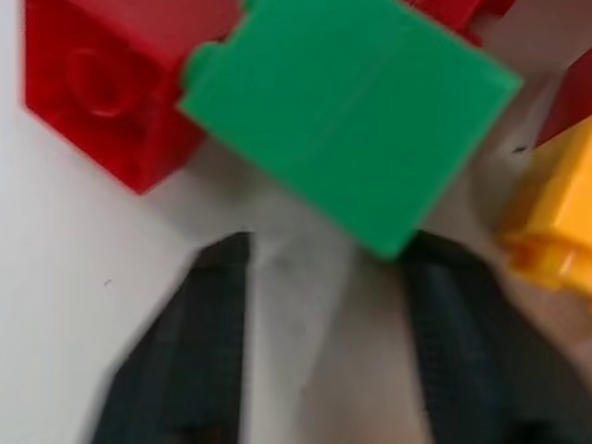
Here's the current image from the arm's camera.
- From this vantage point, how far off is pixel (179, 89)? Use a full sentence.
- From the look of it, pixel (179, 89) is 8.5 cm from the camera.
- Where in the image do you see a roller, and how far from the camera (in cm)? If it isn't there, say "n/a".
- n/a
